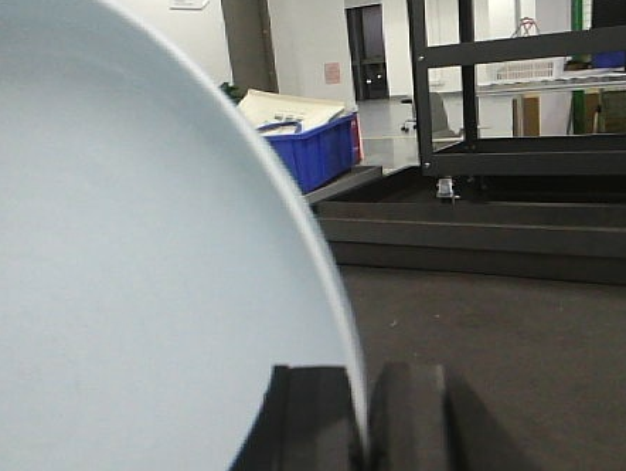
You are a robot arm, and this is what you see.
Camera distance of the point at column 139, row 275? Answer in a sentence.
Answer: The depth is 15.5 cm.
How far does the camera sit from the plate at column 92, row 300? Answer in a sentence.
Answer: It's about 15.9 cm away.
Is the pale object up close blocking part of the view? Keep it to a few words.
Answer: Yes, most of the left side.
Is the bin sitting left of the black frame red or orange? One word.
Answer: Blue
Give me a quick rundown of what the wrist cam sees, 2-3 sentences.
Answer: A pale, smooth, round-edged object fills the left side up close, with dark blurry gripper fingers at the bottom. Behind it is a dark flat surface, with a blue bin holding some items and a black metal frame further back. The background looks like an indoor workspace with white walls and a doorway.
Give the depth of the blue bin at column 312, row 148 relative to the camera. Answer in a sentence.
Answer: It's roughly 201.7 cm from the lens.
